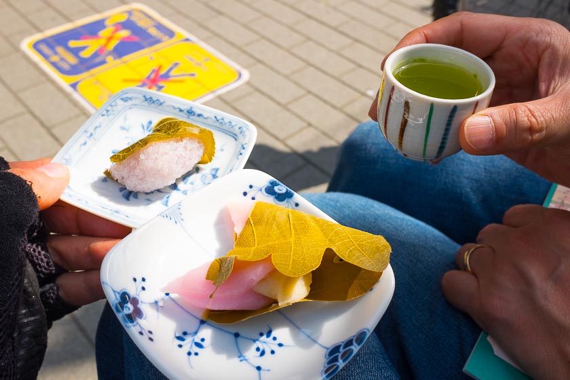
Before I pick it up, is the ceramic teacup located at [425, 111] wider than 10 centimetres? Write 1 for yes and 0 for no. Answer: 0
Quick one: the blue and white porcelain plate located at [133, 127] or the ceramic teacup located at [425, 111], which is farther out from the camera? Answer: the blue and white porcelain plate
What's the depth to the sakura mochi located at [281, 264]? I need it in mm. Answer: 343 millimetres
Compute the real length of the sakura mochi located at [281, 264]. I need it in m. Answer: 0.105 metres
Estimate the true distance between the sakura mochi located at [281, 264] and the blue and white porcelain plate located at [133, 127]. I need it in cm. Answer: 18.9 centimetres
